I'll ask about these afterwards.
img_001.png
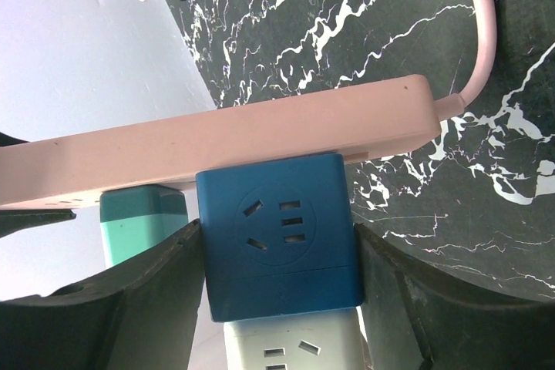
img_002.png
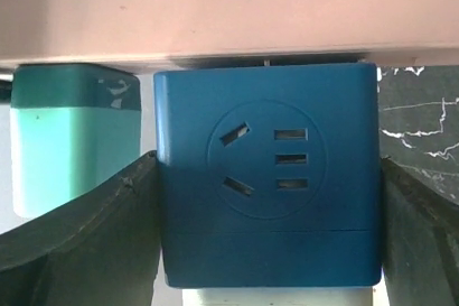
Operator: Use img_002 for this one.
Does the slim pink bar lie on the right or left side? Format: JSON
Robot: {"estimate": "right"}
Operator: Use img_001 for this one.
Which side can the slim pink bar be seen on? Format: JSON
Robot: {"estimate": "right"}
